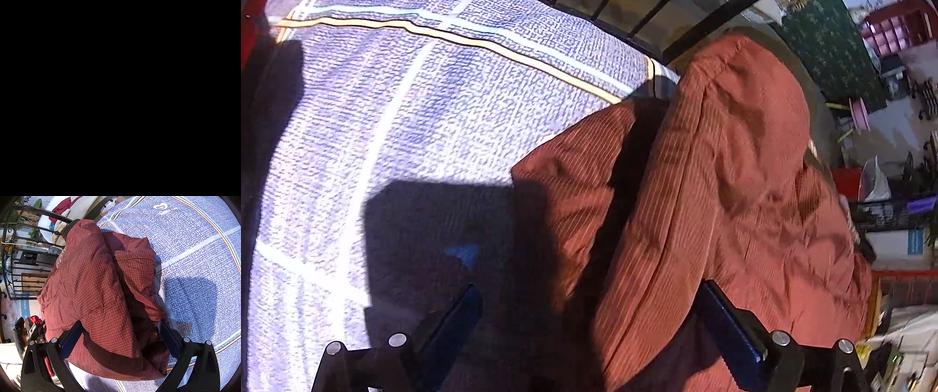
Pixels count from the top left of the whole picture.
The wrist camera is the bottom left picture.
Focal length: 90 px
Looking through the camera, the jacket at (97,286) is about 8.8 centimetres away.
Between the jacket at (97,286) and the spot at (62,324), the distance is 12.1 centimetres.
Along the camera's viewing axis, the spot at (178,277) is 10.2 centimetres out.
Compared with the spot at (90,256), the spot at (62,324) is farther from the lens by 5.0 centimetres.
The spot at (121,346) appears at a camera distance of 7.8 centimetres.
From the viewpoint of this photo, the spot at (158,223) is 10.8 centimetres away.
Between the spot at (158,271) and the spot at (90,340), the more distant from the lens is the spot at (158,271).
